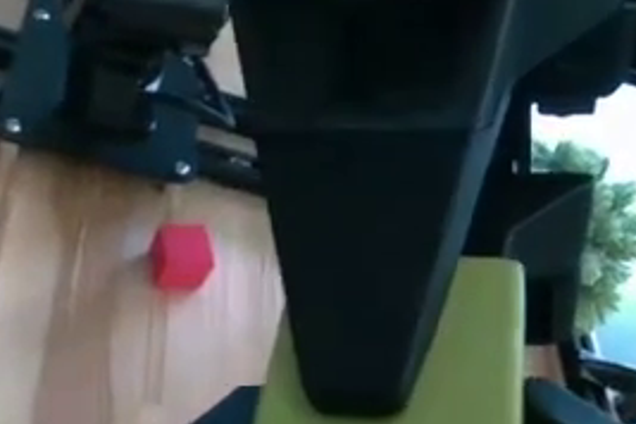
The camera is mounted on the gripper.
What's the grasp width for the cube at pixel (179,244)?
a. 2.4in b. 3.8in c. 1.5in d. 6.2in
c
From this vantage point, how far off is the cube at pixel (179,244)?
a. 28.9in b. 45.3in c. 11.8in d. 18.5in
d
